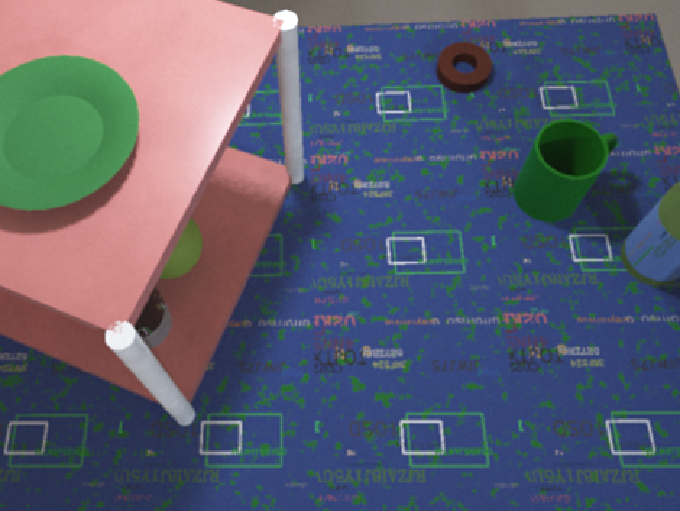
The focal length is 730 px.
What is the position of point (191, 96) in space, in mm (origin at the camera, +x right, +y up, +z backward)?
(-123, 132, -596)

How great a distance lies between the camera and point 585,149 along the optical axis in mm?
830

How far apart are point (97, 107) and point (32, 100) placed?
0.189 ft

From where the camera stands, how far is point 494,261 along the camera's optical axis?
849mm

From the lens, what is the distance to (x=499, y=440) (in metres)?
0.77

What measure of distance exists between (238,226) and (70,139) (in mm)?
292

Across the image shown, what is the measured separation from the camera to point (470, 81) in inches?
36.34

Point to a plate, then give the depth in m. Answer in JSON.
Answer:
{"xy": [48, 132], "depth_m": 0.574}

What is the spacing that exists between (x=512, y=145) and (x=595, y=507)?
40.7cm

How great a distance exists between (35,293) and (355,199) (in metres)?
0.44

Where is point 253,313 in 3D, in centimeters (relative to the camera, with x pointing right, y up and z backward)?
(-9.6, -6.4, -81.7)

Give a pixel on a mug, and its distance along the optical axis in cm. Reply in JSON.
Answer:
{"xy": [566, 157], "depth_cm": 86.2}

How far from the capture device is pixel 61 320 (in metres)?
0.79

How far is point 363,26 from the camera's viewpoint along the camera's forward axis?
980 mm

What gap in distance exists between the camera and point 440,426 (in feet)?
2.55

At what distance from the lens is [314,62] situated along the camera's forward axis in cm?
95.4
